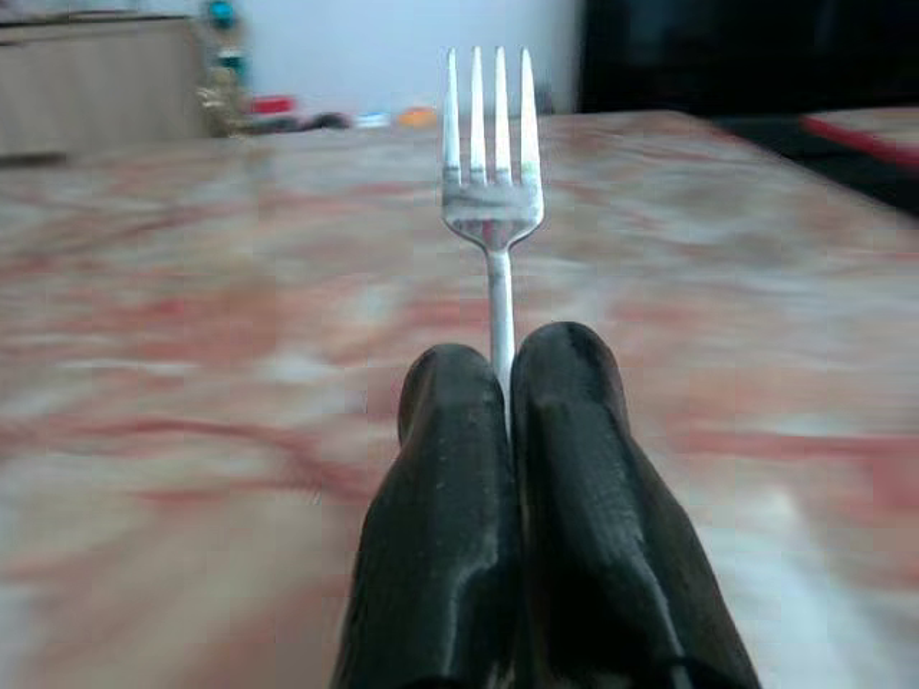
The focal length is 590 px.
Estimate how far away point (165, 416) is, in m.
0.268
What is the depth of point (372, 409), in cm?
26.2
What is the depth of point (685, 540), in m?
0.062
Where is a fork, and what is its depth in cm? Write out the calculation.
Location: (493, 185)
Edge pixels: (447, 226), (539, 226)
Span in pixels = 539 - 447 = 92 px
True span ≈ 2.0 cm
Distance from the camera = focal length · true span / span in pixels = 590 · 2.0 / 92 = 12.8 cm
